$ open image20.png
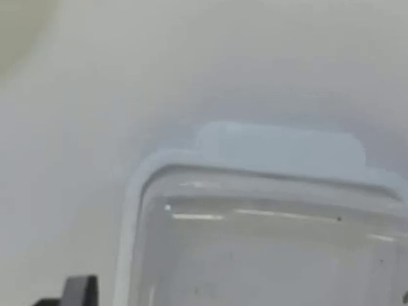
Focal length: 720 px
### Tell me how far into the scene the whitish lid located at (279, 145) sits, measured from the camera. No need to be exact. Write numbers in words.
twenty-eight centimetres

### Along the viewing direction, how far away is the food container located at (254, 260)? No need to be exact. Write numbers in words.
twenty-seven centimetres

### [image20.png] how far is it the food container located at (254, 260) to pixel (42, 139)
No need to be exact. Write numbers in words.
nine centimetres

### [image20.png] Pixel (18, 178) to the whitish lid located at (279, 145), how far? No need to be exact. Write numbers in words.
ten centimetres

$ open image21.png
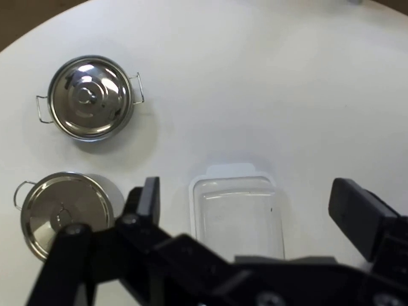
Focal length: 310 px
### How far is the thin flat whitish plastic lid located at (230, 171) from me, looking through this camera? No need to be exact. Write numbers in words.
thirty-nine centimetres

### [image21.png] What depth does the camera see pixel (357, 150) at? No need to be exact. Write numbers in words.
thirty-nine centimetres

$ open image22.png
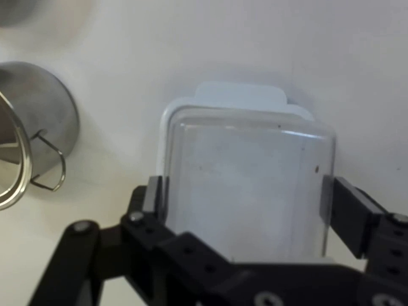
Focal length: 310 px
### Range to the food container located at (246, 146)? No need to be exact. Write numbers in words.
seventeen centimetres

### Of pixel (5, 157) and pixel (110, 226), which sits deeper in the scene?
pixel (110, 226)

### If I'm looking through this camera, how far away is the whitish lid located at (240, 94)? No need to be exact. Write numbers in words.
twenty-two centimetres

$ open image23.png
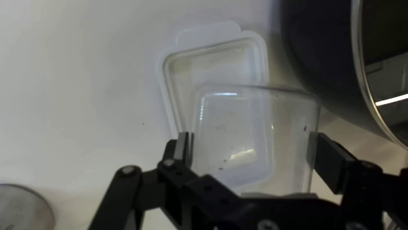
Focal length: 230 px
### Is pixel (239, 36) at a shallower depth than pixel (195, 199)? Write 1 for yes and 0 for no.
0

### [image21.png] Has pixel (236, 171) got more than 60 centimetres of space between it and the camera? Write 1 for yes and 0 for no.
0

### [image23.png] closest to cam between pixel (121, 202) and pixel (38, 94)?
pixel (121, 202)

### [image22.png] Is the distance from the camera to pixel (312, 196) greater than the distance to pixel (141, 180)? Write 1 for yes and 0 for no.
0

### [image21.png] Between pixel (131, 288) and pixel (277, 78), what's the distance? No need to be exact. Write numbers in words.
thirty-four centimetres

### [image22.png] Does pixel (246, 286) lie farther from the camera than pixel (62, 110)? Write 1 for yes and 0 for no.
0

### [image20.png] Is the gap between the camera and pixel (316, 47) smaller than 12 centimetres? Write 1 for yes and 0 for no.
0

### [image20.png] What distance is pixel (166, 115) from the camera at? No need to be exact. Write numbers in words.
twenty-eight centimetres

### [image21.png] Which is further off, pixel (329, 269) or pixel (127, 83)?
pixel (127, 83)

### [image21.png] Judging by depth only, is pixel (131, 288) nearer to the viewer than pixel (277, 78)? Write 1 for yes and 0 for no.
1

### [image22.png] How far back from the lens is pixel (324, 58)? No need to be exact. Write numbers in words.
twenty-one centimetres

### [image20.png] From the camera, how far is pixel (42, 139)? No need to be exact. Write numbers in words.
twenty-eight centimetres

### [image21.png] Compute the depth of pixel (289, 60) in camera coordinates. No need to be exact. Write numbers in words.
thirty-nine centimetres

